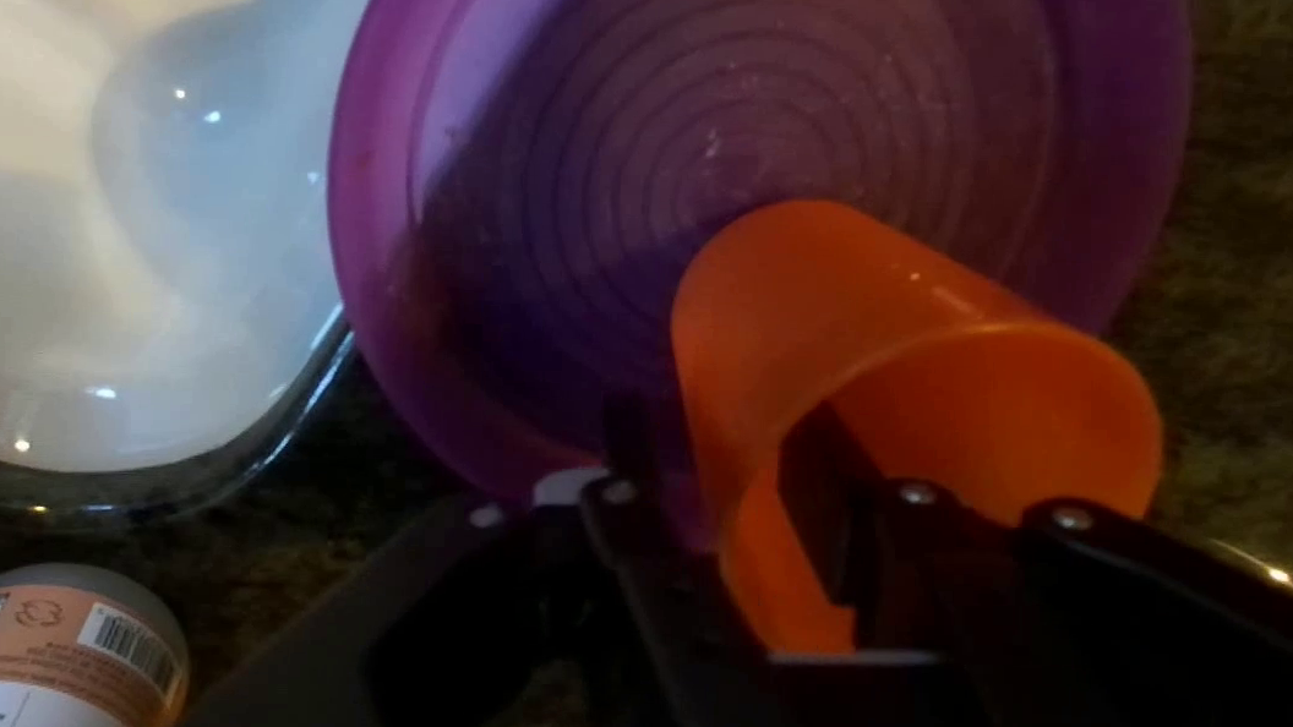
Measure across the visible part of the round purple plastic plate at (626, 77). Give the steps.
True size ≈ 18.8 cm
Edge pixels: (329, 209), (1165, 209)
Apparent size = 1165 − 329 = 836 px
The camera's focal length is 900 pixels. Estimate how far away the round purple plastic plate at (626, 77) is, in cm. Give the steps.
Distance = focal length × true size / apparent size = 900 × 18.8 / 836 = 20.2 cm
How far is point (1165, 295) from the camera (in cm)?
24.2
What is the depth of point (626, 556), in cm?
10.6
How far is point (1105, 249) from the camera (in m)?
0.214
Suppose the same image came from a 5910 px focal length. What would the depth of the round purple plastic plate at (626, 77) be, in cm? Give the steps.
Distance = focal length × true size / apparent size = 5910 × 18.8 / 836 = 132.9 cm
